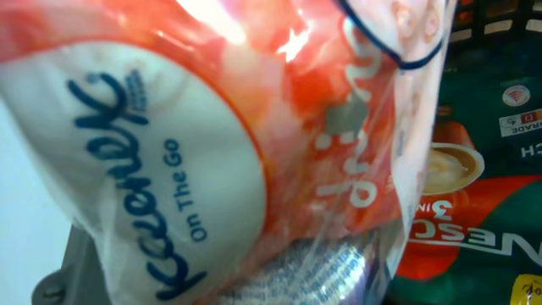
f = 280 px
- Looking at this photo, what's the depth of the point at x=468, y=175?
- 7.8in.
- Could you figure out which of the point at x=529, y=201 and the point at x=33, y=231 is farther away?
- The point at x=33, y=231.
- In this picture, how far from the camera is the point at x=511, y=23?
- 8.9in.
